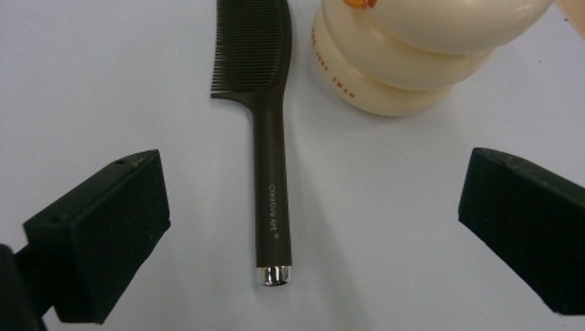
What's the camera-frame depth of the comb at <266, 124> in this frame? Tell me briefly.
179 mm.
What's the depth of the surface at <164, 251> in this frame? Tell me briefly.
166 mm.
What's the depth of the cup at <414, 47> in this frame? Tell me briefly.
143 mm.
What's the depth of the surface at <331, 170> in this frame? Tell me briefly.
192 mm.
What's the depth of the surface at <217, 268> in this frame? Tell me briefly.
167 mm.
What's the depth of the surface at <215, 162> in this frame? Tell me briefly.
184 mm.
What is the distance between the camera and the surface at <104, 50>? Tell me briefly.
About 194 mm.
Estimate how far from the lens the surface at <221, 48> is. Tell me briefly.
Close to 199 mm.
